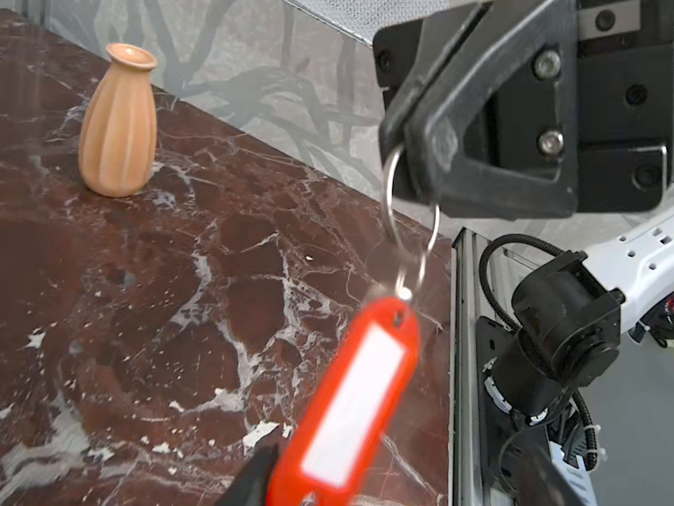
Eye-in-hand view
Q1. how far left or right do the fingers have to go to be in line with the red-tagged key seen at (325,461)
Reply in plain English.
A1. It's 1.2 cm left.

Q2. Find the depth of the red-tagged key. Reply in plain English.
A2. Close to 7.7 cm.

